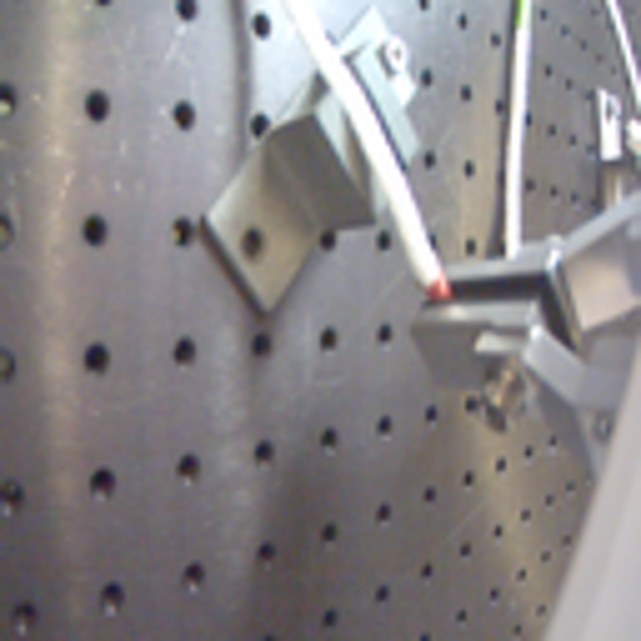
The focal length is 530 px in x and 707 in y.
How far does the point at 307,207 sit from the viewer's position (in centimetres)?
15.7

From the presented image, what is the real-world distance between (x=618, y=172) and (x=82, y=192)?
11.31 inches

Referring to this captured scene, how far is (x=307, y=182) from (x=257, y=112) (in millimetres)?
22

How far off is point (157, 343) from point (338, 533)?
3.11 inches

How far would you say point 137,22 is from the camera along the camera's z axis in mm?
126

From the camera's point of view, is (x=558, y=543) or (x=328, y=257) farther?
(x=558, y=543)

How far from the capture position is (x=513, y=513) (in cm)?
23.7

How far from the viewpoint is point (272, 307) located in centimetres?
15.5

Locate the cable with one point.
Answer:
(378,157)

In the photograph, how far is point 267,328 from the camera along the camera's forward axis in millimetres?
154

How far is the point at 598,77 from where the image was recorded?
0.290 meters

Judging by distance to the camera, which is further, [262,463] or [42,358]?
[262,463]

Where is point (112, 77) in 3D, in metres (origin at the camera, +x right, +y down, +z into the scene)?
(-0.055, -0.048, 0.123)

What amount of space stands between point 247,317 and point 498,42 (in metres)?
0.160

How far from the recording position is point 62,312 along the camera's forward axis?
0.388ft

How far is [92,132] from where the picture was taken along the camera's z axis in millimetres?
121

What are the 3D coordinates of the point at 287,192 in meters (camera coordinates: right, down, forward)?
(-0.011, -0.029, 0.153)

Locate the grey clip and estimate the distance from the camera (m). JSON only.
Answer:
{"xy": [297, 182], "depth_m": 0.153}

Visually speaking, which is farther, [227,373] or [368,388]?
[368,388]
